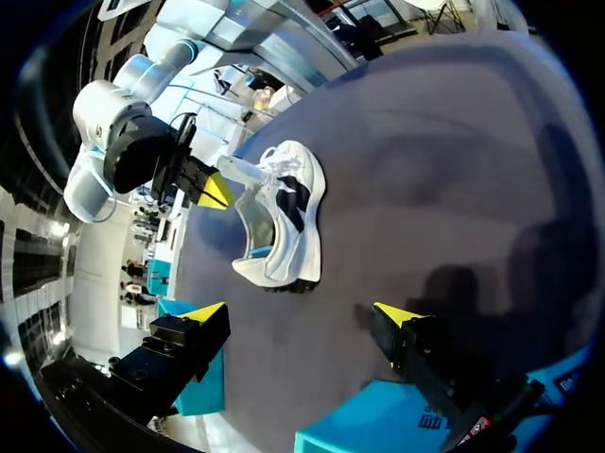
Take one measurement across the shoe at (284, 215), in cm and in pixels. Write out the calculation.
True span ≈ 12.2 cm
Edges: (240, 213), (316, 217)
Span in the image = √((316 - 240)² + (217 - 213)²) = 76 px
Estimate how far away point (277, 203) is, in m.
0.277
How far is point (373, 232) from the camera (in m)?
0.257
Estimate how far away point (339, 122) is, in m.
0.361
